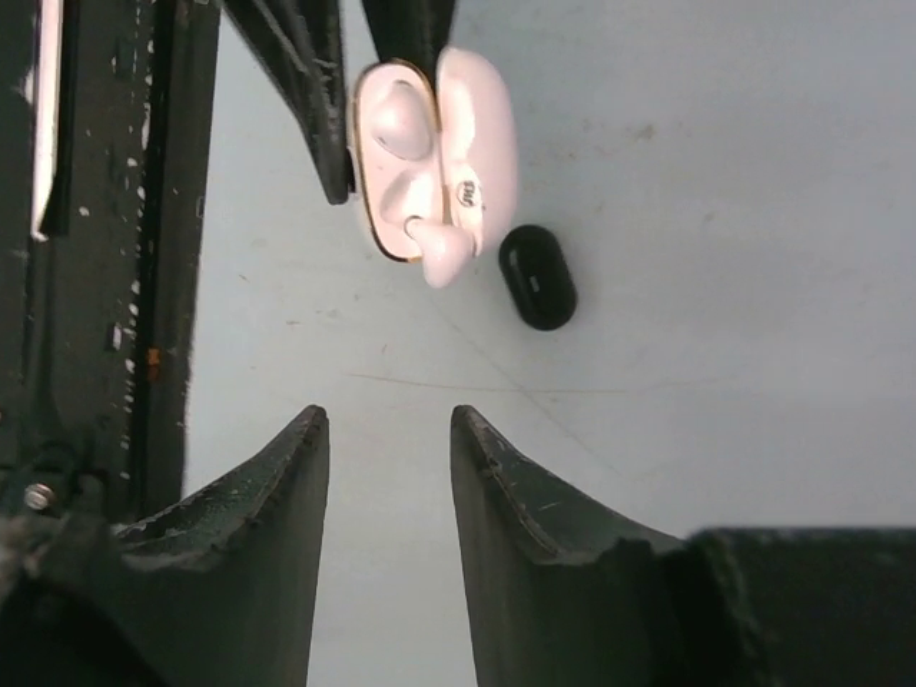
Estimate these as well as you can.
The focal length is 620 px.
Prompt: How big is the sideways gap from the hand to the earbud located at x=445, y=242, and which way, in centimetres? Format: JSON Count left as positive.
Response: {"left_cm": -1.5}

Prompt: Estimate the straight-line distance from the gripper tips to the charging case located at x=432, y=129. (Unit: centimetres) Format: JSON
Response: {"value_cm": 7.6}

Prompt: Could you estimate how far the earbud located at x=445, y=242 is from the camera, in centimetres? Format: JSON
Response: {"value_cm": 16.2}

